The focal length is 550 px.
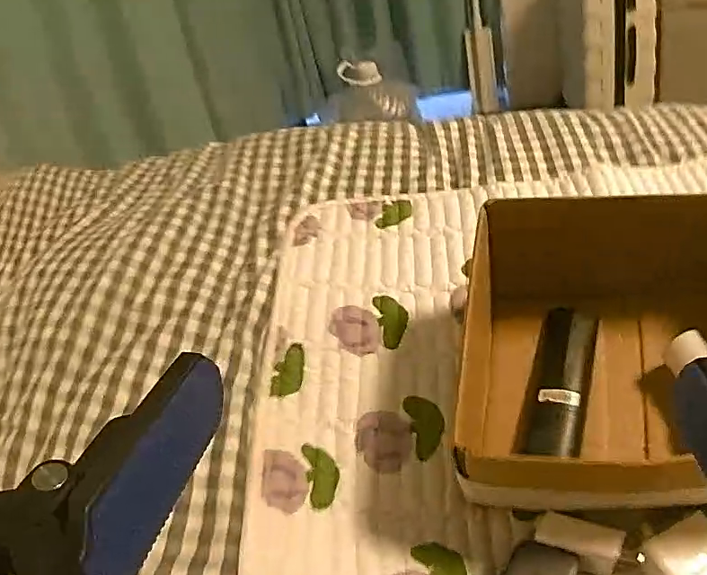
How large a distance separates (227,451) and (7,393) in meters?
0.210

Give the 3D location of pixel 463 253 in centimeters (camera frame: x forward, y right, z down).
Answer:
(48.7, 9.7, -3.0)

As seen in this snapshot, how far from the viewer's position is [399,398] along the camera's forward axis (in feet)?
1.329

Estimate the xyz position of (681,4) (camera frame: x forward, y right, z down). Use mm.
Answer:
(1414, 1071, -922)

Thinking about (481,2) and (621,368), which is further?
(481,2)

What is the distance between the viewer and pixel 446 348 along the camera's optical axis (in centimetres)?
43.2

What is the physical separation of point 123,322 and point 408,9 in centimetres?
198.9

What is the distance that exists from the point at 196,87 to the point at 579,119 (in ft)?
4.015

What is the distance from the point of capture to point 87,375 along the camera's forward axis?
0.400 m

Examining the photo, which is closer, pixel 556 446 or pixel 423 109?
pixel 556 446

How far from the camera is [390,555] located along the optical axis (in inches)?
12.75

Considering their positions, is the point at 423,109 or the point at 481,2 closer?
the point at 481,2

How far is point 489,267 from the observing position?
0.399m

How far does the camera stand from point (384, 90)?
159.3cm

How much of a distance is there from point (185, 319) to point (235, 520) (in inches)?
7.57

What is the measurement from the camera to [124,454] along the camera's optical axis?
0.082 m

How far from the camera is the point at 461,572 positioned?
317 mm

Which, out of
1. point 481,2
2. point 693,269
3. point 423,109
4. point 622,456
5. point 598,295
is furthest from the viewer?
point 423,109

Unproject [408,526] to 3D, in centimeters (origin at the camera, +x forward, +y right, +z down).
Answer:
(34.0, 3.0, 15.9)

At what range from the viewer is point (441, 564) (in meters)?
0.320

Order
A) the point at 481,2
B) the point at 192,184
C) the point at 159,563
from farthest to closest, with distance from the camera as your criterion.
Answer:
the point at 481,2 > the point at 192,184 > the point at 159,563

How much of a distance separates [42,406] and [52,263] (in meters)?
0.161

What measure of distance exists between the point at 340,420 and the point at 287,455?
0.170 feet
